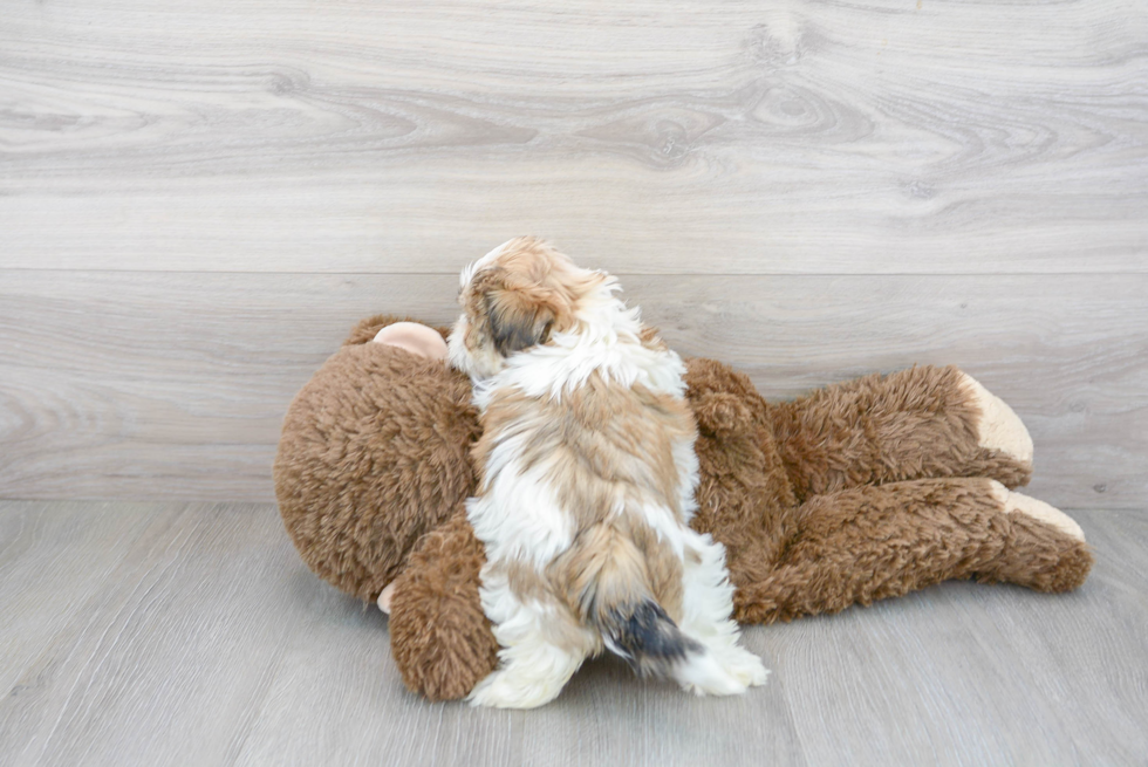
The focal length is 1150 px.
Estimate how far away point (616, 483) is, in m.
0.716
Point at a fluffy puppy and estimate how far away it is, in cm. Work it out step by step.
Position in the image: (586, 487)
Endpoints: (519, 238), (642, 673)
Span in pixels = √((642 - 519)² + (673 - 238)²) = 452 px
Real span ≈ 28.7 cm
Distance from the camera = focal length · real span / span in pixels = 1150 · 28.7 / 452 = 73.0 cm
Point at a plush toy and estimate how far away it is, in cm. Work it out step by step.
Position in the image: (756, 492)
Endpoints: (275, 486), (1078, 527)
Span in pixels = √((1078 - 275)² + (527 - 486)²) = 804 px
Real span ≈ 57.1 cm
Distance from the camera = focal length · real span / span in pixels = 1150 · 57.1 / 804 = 81.7 cm
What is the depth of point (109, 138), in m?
0.883
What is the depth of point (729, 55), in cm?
85.3
